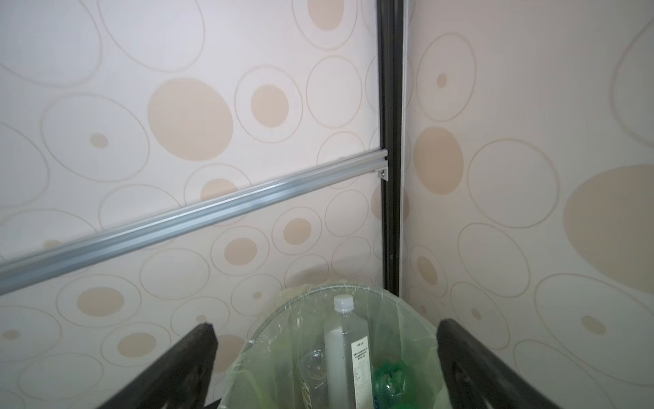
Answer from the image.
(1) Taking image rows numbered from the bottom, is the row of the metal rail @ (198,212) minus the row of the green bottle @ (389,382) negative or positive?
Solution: positive
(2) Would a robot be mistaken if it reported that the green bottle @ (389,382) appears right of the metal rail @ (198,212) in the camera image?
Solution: no
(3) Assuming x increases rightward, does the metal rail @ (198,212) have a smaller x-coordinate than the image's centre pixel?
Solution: yes
